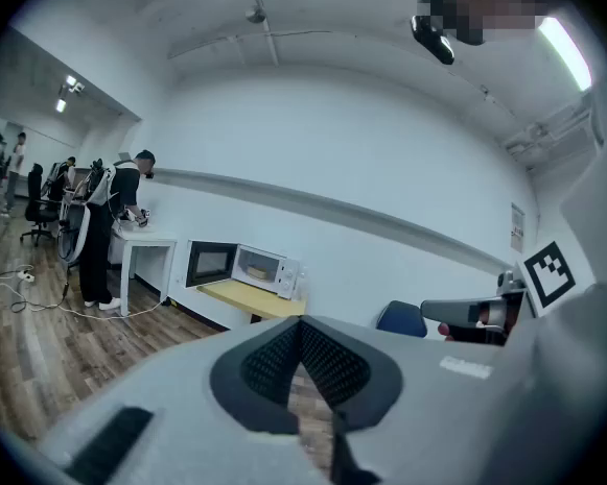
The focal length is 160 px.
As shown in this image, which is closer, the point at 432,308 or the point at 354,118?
the point at 432,308

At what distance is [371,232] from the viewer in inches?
50.39

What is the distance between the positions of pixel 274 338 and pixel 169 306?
2.090 m

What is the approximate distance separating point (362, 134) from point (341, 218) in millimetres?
765

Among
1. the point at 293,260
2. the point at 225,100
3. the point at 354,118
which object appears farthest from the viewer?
the point at 225,100

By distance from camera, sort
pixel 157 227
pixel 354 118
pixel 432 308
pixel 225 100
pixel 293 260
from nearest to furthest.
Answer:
pixel 432 308 < pixel 293 260 < pixel 354 118 < pixel 225 100 < pixel 157 227

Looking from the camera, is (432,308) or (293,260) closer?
(432,308)

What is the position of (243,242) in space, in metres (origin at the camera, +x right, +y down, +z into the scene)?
(-0.542, 0.000, 1.375)

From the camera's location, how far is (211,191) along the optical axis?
1433 mm

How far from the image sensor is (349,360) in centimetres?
6.4

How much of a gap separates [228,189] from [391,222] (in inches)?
60.85

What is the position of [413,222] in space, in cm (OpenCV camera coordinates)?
(86.6, -15.4, 111.3)

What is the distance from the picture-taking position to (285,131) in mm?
1220

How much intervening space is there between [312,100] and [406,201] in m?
1.268

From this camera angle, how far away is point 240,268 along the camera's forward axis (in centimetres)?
105.7

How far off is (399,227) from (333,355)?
1.450 m

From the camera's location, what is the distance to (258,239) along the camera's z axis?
4.475 feet

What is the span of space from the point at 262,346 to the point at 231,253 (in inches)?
38.01

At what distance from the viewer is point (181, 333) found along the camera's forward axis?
3.595ft

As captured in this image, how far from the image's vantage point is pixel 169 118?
4.593ft

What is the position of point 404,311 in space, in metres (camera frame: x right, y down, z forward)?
(0.846, 0.571, 1.139)

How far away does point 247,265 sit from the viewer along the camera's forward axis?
1123mm
